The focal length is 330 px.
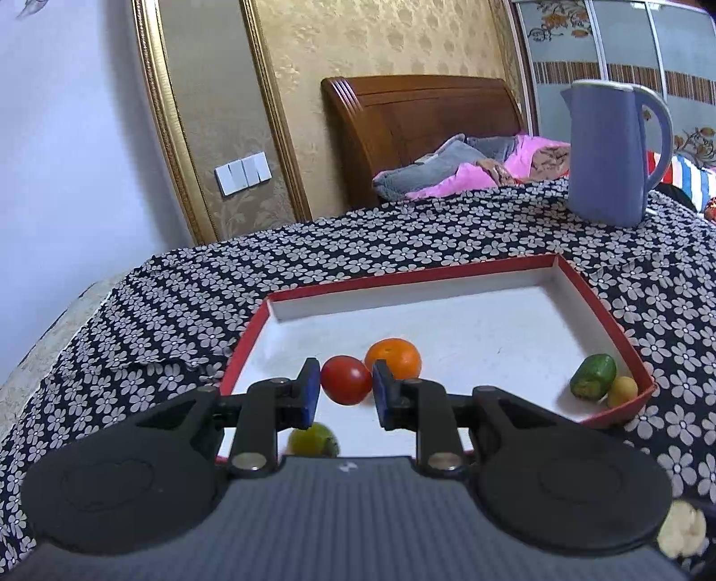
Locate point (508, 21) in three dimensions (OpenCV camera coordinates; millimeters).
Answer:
(1399, -2296, 1960)

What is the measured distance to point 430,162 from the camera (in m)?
1.275

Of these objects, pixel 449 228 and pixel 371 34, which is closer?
pixel 449 228

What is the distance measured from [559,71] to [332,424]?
3663mm

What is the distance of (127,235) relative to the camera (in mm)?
821

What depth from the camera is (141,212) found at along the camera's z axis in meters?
0.838

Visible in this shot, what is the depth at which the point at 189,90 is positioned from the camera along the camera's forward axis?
2.506ft

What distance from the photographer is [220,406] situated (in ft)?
0.287

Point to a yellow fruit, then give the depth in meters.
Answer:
(622, 391), 0.162 meters

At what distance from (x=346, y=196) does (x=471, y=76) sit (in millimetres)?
1379

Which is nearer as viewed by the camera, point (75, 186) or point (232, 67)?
point (75, 186)

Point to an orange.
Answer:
(394, 357)

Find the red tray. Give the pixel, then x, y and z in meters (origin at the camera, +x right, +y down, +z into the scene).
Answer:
(514, 320), at (0.156, 0.034, 0.283)

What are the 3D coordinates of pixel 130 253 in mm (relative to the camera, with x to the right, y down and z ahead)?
(-641, -94, 838)

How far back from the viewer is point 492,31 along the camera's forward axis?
6.130 feet

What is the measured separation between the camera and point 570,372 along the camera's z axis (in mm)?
216

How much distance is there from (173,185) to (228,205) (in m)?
0.184

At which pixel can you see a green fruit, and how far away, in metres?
(309, 439), 0.194 metres

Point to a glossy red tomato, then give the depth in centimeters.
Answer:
(345,380), 13.7 centimeters

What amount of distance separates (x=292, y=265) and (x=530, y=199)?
1.428 ft

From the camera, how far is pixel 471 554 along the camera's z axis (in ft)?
0.117

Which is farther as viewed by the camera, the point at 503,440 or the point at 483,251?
the point at 483,251
